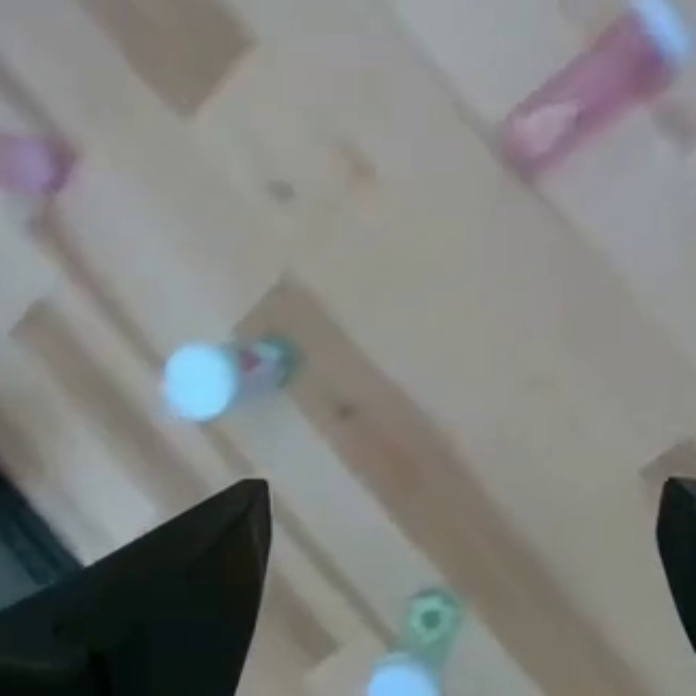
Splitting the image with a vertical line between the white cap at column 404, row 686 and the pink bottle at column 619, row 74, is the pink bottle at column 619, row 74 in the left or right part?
Right
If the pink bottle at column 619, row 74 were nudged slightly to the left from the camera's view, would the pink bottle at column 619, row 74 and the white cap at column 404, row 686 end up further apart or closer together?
Closer together
